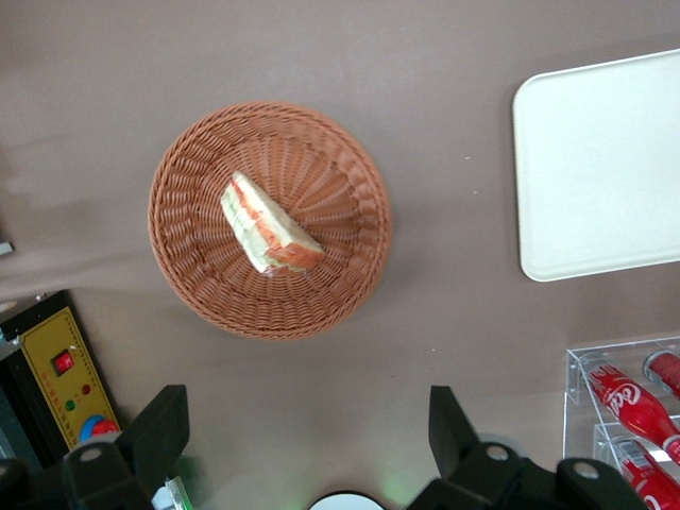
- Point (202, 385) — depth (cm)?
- It's 62.4 centimetres away.
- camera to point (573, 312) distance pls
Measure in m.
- The depth is 0.585 metres.
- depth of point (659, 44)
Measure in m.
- 0.484 metres or so.
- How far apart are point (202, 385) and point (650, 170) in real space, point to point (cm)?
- The distance is about 68.7 centimetres.
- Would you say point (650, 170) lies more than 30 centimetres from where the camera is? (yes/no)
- yes
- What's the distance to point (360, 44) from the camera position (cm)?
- I'd say 48.7 centimetres.
